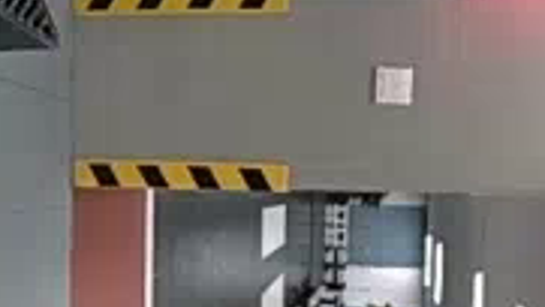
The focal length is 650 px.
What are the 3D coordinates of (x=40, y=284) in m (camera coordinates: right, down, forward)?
(-0.789, 0.449, 2.203)

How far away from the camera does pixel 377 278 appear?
13801 millimetres

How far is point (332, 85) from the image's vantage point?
2311 millimetres

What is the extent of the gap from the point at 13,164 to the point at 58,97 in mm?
384

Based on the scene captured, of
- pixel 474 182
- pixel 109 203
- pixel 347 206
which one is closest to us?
pixel 474 182

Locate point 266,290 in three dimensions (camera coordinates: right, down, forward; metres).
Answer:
(-0.066, 1.561, 7.292)

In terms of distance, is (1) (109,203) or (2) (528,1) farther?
(1) (109,203)

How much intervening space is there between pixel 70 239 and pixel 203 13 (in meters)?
1.029

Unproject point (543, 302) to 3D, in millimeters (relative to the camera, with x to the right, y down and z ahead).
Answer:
(2431, 1336, 5660)

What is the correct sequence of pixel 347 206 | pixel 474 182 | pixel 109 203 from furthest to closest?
pixel 347 206, pixel 109 203, pixel 474 182

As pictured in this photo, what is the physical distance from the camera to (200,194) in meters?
4.645

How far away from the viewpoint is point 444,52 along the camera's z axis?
2263 mm

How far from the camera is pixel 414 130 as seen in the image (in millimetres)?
2259

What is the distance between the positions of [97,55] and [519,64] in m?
1.488

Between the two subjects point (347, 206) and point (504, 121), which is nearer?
point (504, 121)

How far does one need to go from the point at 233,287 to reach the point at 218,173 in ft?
11.182

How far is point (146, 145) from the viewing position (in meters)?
2.394

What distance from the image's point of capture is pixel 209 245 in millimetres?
4745

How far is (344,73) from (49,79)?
101.8 centimetres

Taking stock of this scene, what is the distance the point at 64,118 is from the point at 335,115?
0.972 meters

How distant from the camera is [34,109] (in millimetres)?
2187

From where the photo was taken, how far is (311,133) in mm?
2310
